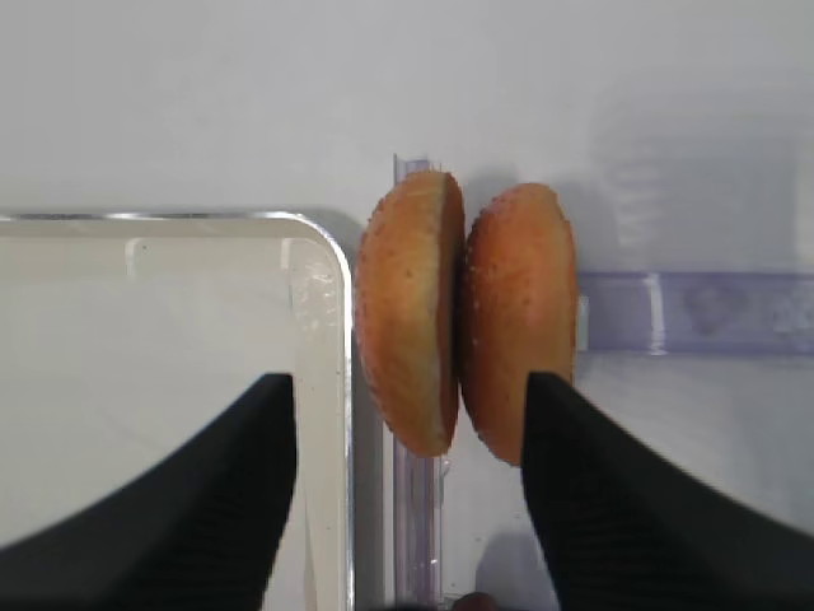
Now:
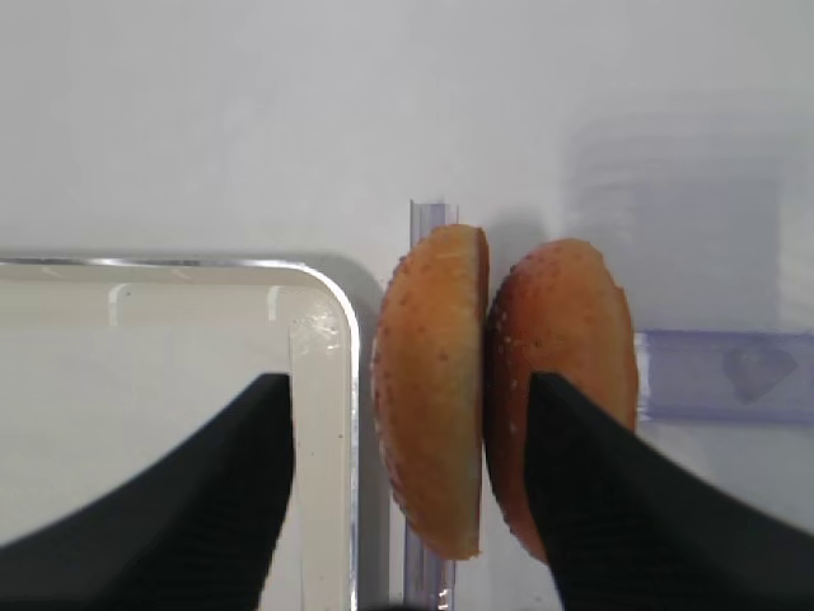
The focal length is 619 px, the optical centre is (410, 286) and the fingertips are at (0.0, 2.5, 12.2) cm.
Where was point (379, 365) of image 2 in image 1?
[359, 289]
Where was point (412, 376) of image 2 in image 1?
[384, 293]
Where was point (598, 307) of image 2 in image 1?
[547, 236]
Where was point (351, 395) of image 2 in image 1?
[345, 336]
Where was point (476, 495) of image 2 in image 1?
[439, 390]
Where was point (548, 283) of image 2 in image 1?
[506, 218]
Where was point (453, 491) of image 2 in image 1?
[420, 387]
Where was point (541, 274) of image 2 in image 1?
[501, 211]
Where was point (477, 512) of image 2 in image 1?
[441, 406]
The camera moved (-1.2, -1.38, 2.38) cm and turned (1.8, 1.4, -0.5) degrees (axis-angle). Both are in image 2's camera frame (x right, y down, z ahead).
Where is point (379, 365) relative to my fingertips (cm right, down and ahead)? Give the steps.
Same point in image 1: (359, 289)
Lens distortion: small
Corrected for the turn = (359, 289) rotated by (-1.8, -1.4, 0.5) degrees = (344, 308)
Shift in y = 308 - 365 = -57 px
Pixels from centre = 308 - 286 = 22 px
Depth = (focal length * move down - pixels from centre * move ahead) / shift = (619 * (-1.38) - 22 * 2.38) / (-57) = (-854.22 - 52.36) / (-57) = -906.58 / (-57) = 15.9 cm
Right of the camera = (x - centre x) * depth / focal length = (379 - 410) * 15.9 / 619 = -0.8 cm
Down from the camera = (y - centre y) * depth / focal length = (365 - 286) * 15.9 / 619 = 2.0 cm
Offset = (right, down, depth) - fingertips = (-0.8, 2.0, 15.9) - (0.0, 2.5, 12.2) = (-0.8, -0.5, 3.7) cm
Between the fingers? no
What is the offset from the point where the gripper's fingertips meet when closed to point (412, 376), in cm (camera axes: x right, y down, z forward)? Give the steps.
Same point in image 1: (384, 293)
Lens distortion: small
Corrected for the turn = (384, 293) rotated by (-1.8, -1.4, 0.5) degrees = (369, 312)
Shift in y = 312 - 376 = -64 px
Pixels from centre = 312 - 286 = 26 px
Depth = (focal length * move down - pixels from centre * move ahead) / shift = (619 * (-1.38) - 26 * 2.38) / (-64) = (-854.22 - 61.88) / (-64) = -916.1 / (-64) = 14.3 cm
Right of the camera = (x - centre x) * depth / focal length = (412 - 410) * 14.3 / 619 = 0.0 cm
Down from the camera = (y - centre y) * depth / focal length = (376 - 286) * 14.3 / 619 = 2.1 cm
Offset = (right, down, depth) - fingertips = (0.0, 2.1, 14.3) - (0.0, 2.5, 12.2) = (0.0, -0.4, 2.1) cm
Between the fingers? no
